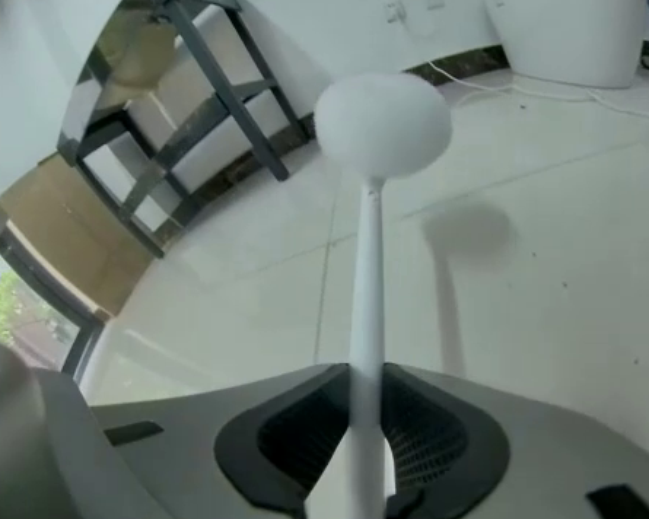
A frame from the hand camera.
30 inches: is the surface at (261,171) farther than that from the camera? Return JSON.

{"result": true}

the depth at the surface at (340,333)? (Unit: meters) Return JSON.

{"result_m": 0.244}

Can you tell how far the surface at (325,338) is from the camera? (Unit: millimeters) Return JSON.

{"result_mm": 251}

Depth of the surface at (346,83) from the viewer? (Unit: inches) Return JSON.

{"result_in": 5.1}

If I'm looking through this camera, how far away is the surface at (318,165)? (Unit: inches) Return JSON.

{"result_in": 28.4}

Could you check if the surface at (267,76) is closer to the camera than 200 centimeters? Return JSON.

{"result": true}

